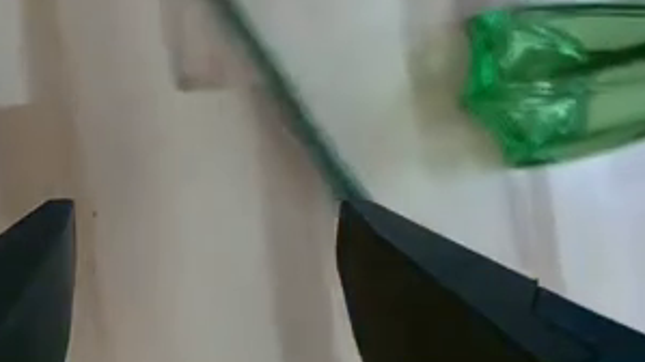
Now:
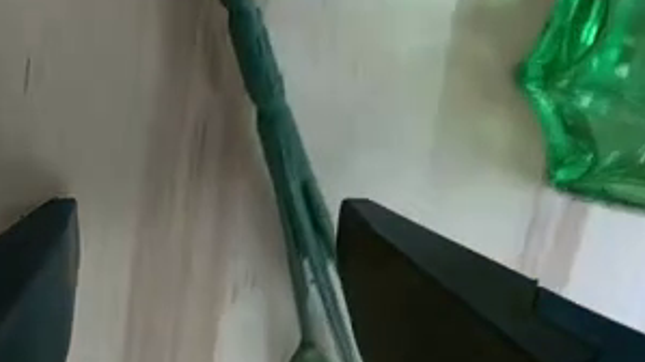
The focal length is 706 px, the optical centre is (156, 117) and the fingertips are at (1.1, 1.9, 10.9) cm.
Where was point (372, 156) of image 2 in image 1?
[388, 167]
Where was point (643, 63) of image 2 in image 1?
[532, 78]
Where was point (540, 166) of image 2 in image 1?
[498, 156]
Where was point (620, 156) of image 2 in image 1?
[547, 135]
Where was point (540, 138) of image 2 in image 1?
[491, 139]
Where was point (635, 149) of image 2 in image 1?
[555, 128]
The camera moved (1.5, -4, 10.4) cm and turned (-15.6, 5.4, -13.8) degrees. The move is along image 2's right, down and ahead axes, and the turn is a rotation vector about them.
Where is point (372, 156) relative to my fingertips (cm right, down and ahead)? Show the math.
Match in image 1: (388, 167)
Lens distortion: small
Corrected for the turn = (388, 167) rotated by (15.6, -5.4, 13.8) degrees = (323, 21)
Shift in y = 21 - 156 = -135 px
Pixels from centre = 21 - 117 = -96 px
Depth = (focal length · move down - pixels from centre · move ahead) / shift = (706 · (-4) - (-96) · 10.4) / (-135) = (-2824 - (-998.4)) / (-135) = -1825.6 / (-135) = 13.5 cm
Right of the camera = (x - centre x) · depth / focal length = (372 - 156) · 13.5 / 706 = 4.1 cm
Down from the camera = (y - centre y) · depth / focal length = (156 - 117) · 13.5 / 706 = 0.7 cm
From the fingertips = (right, down, depth) - fingertips = (4.1, 0.7, 13.5) - (1.1, 1.9, 10.9) = (3.0, -1.2, 2.6) cm
If I closed now, would that point be between the fingertips? no
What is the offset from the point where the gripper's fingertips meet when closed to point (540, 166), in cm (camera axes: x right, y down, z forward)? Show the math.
Match in image 1: (498, 156)
Lens distortion: small
Corrected for the turn = (498, 156) rotated by (15.6, -5.4, 13.8) degrees = (426, 37)
Shift in y = 37 - 166 = -129 px
Pixels from centre = 37 - 117 = -80 px
Depth = (focal length · move down - pixels from centre · move ahead) / shift = (706 · (-4) - (-80) · 10.4) / (-129) = (-2824 - (-832)) / (-129) = -1992 / (-129) = 15.4 cm
Right of the camera = (x - centre x) · depth / focal length = (540 - 156) · 15.4 / 706 = 8.4 cm
Down from the camera = (y - centre y) · depth / focal length = (166 - 117) · 15.4 / 706 = 1.1 cm
From the fingertips = (right, down, depth) - fingertips = (8.4, 1.1, 15.4) - (1.1, 1.9, 10.9) = (7.3, -0.8, 4.5) cm
If I closed now, would that point be between the fingertips? no
